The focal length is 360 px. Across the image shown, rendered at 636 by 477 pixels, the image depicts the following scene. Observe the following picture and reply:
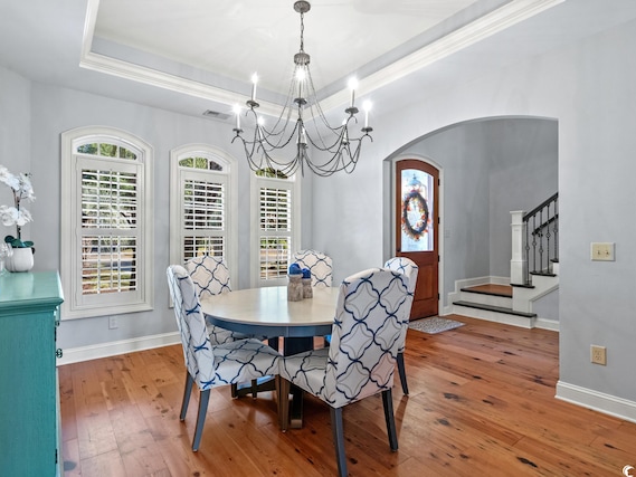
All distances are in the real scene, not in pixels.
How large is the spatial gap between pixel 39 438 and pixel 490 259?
21.9ft

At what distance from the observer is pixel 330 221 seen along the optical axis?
16.4 feet

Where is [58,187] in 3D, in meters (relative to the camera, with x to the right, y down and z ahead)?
(-2.45, -0.49, 3.36)

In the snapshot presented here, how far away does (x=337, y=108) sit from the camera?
404cm

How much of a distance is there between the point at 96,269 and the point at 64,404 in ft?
4.58

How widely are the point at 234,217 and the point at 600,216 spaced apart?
356cm

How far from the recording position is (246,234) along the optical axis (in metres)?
4.57

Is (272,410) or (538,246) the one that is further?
(538,246)

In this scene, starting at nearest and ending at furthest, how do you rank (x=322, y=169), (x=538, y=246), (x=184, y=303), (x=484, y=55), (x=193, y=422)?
1. (x=184, y=303)
2. (x=193, y=422)
3. (x=484, y=55)
4. (x=322, y=169)
5. (x=538, y=246)

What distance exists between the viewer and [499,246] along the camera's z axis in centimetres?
656

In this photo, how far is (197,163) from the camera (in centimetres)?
425

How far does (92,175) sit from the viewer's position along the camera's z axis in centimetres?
354

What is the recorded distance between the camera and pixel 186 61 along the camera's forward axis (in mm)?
3476

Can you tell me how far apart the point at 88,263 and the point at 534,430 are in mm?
3950

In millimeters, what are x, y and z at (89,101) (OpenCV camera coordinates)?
(-2244, -1352, 3507)

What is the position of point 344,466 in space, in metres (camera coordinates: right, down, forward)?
(0.13, 1.14, 1.81)

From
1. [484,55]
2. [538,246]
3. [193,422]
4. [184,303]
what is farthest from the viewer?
[538,246]

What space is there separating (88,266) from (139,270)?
1.52 feet

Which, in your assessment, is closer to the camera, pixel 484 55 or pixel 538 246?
pixel 484 55

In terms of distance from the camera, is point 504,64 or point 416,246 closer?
point 504,64

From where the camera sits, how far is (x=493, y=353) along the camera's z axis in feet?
12.3

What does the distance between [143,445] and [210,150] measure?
10.4ft

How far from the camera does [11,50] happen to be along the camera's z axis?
268cm
